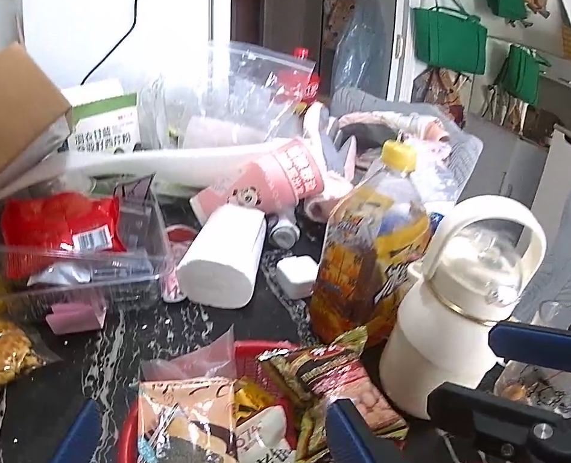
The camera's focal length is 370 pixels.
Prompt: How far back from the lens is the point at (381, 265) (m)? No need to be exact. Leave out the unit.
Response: 0.29

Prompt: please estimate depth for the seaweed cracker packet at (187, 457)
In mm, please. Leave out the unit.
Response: 156

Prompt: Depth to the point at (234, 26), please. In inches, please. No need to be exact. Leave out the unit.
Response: 130

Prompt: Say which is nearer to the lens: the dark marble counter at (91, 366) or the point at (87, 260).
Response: dark marble counter at (91, 366)

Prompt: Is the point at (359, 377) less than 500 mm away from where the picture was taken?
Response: Yes.

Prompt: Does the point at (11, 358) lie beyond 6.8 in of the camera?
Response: Yes.

